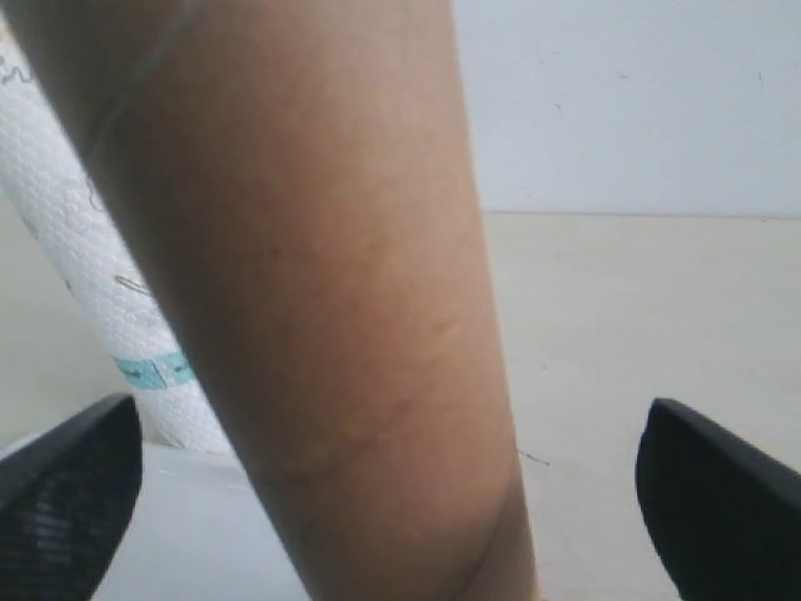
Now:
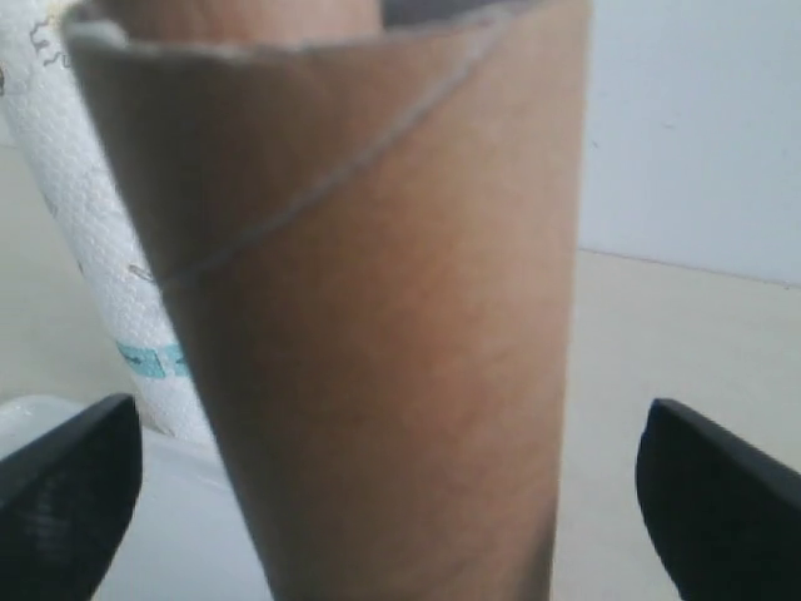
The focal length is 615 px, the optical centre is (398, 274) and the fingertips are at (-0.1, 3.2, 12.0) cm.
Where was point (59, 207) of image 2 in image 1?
[39, 227]
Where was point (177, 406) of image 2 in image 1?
[182, 415]
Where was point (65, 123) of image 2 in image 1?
[32, 139]
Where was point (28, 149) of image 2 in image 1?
[1, 171]
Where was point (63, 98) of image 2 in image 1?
[26, 113]
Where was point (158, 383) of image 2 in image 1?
[160, 394]
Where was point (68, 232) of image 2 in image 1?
[51, 251]
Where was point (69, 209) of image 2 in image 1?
[49, 228]
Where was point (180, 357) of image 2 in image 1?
[179, 362]
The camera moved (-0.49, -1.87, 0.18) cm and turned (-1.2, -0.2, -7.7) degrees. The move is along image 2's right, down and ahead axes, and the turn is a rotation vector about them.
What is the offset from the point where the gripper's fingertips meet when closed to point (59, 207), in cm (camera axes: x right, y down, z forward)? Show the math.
In image 1: (39, 227)
Lens distortion: small
Corrected for the turn = (39, 227) rotated by (1.2, 0.2, 7.7) degrees = (51, 167)
Disparity in y = 167 − 207 = -40 px
Pixels from centre = 167 − 274 = -107 px
Depth = (focal length × move down − pixels from centre × move ahead) / disparity = (615 × (-1.87) − (-107) × 0.18) / (-40) = (-1150.05 − (-19.26)) / (-40) = -1130.79 / (-40) = 28.3 cm
Right of the camera = (x − centre x) × depth / focal length = (59 − 398) × 28.3 / 615 = -15.6 cm
Down from the camera = (y − centre y) × depth / focal length = (207 − 274) × 28.3 / 615 = -3.1 cm
Offset = (right, down, depth) − fingertips = (-15.6, -3.1, 28.3) − (-0.1, 3.2, 12.0) = (-15.5, -6.3, 16.3) cm
Between the fingers? no
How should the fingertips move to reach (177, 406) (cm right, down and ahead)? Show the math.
In image 1: (182, 415)
Lens distortion: small
Corrected for the turn = (182, 415) rotated by (1.2, 0.2, 7.7) degrees = (169, 372)
Disparity in y = 372 − 406 = -34 px
Pixels from centre = 372 − 274 = 98 px
Depth = (focal length × move down − pixels from centre × move ahead) / disparity = (615 × (-1.87) − 98 × 0.18) / (-34) = (-1150.05 − 17.64) / (-34) = -1167.69 / (-34) = 34.3 cm
Right of the camera = (x − centre x) × depth / focal length = (177 − 398) × 34.3 / 615 = -12.3 cm
Down from the camera = (y − centre y) × depth / focal length = (406 − 274) × 34.3 / 615 = 7.4 cm
Offset = (right, down, depth) − fingertips = (-12.3, 7.4, 34.3) − (-0.1, 3.2, 12.0) = (-12.2, 4.2, 22.3) cm
Between the fingers? no
